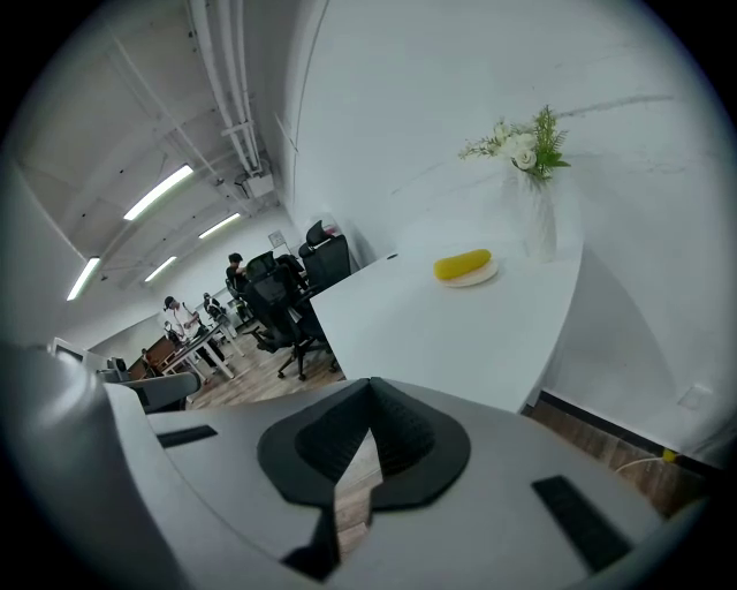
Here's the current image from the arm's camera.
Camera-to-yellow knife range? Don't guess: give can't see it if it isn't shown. can't see it
Estimate the distance that separates the plate seen at (470,279) and the spot at pixel (305,372). Don't guess: give can't see it if it isn't shown. 1.83 meters
